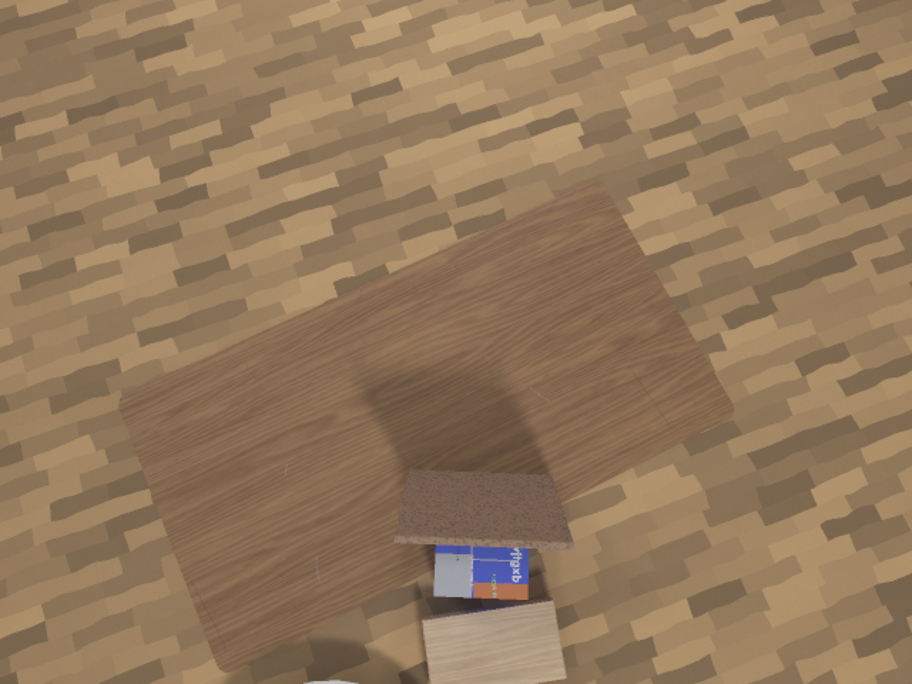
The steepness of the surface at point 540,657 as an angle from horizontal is 0°.
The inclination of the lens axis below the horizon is 75°.
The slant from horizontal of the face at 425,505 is 65°.
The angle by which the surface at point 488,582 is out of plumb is 90°.
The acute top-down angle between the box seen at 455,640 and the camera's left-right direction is 8°.
